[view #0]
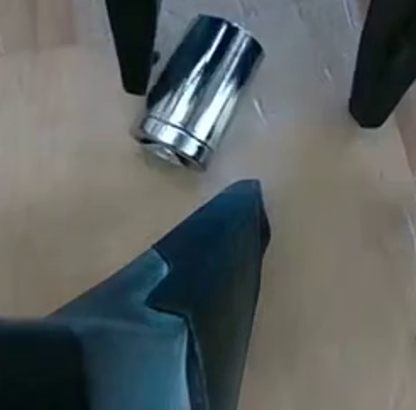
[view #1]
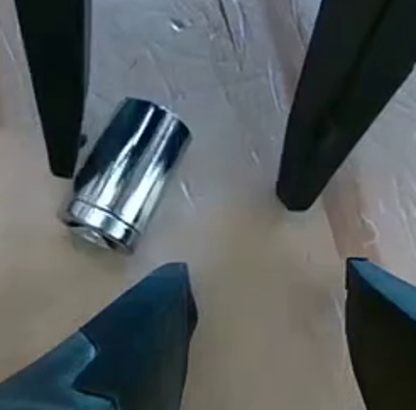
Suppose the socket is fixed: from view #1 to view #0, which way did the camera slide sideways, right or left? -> left
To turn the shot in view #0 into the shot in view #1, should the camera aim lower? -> no
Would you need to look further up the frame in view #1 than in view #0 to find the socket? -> no
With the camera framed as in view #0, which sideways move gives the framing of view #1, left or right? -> right
